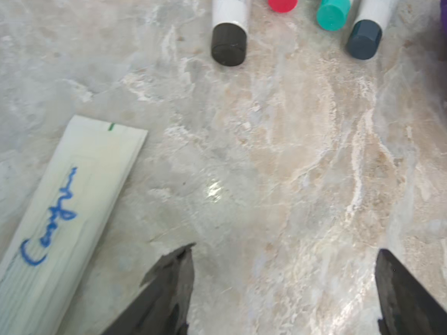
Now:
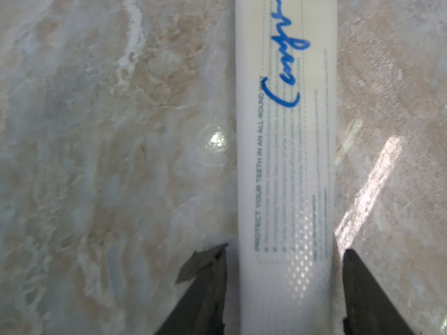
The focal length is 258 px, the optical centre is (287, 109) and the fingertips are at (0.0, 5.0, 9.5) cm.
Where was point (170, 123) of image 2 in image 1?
[368, 255]
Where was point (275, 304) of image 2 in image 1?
out of view
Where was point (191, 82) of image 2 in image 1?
[381, 233]
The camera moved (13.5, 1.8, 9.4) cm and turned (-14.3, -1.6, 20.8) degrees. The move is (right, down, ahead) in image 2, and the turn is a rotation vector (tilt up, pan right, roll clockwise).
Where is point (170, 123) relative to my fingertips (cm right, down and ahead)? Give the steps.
Same point in image 1: (368, 255)
Lens distortion: small
Corrected for the turn = (368, 255) rotated by (14.3, 1.6, -20.8) degrees = (401, 146)
Parallax in x = 401 − 170 = 231 px
Pixels from centre = 401 − 287 = 114 px
Depth = (focal length × move right − pixels from centre × move ahead) / parallax = (258 × 13.5 − 114 × 9.4) / 231 = (3483 − 1071.6) / 231 = 2411.4 / 231 = 10.4 cm
Right of the camera = (x − centre x) × depth / focal length = (170 − 287) × 10.4 / 258 = -4.7 cm
Down from the camera = (y − centre y) × depth / focal length = (123 − 109) × 10.4 / 258 = 0.6 cm
Offset = (right, down, depth) − fingertips = (-4.7, 0.6, 10.4) − (0.0, 5.0, 9.5) = (-4.7, -4.4, 0.9) cm
Between the fingers? no
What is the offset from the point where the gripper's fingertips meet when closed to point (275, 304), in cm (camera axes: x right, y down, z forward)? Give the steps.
Same point in image 1: out of view, so can't triangulate
Estimated depth ≈ 8.7 cm
Right of the camera ≈ -0.4 cm
Down from the camera ≈ 6.1 cm
Offset = (right, down, depth) − fingertips = (-0.4, 6.1, 8.7) − (0.0, 5.0, 9.5) = (-0.4, 1.1, -0.8) cm
Between the fingers? yes
